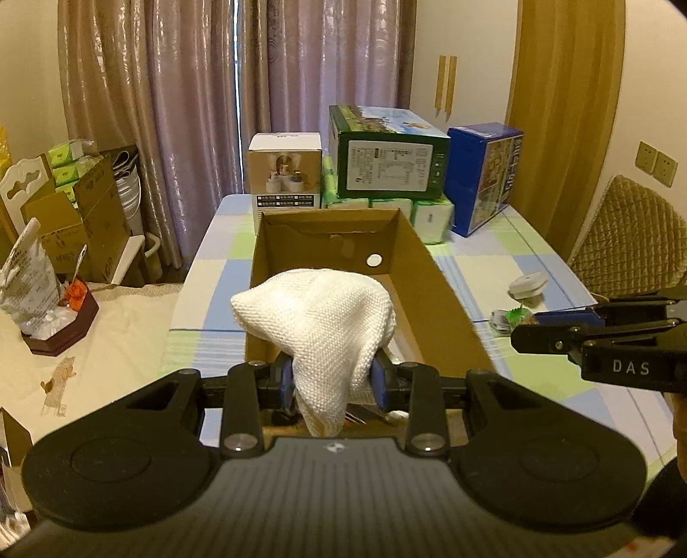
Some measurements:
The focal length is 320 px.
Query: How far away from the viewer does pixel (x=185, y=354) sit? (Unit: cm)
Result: 40.4 cm from the camera.
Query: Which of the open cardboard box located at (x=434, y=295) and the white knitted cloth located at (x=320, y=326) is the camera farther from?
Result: The open cardboard box, by depth.
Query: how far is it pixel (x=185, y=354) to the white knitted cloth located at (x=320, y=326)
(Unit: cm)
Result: roughly 35.8 cm
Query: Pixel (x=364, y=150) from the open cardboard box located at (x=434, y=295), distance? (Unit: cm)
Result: Estimated: 28.7 cm.
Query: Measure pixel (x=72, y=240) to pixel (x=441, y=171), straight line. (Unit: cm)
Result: Close to 111.5 cm.
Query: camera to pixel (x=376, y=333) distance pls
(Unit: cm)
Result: Roughly 13.7 cm.
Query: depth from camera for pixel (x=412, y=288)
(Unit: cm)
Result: Approximately 44.9 cm.
